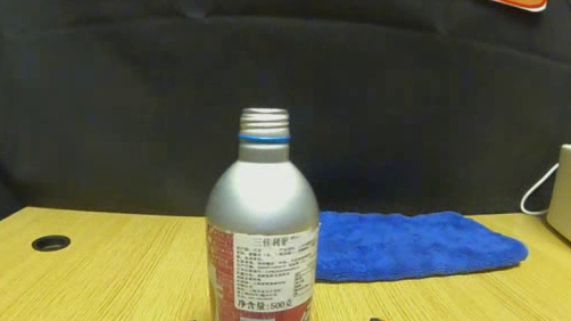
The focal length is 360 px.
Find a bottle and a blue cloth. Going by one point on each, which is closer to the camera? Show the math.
Bottle: at (263, 202), depth ≈ 18.8 cm
Blue cloth: at (374, 247), depth ≈ 44.5 cm
Comparison: 18.8 < 44.5
Closer to the camera: bottle
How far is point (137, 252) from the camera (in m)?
0.447
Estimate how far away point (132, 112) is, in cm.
49.0
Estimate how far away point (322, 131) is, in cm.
50.9
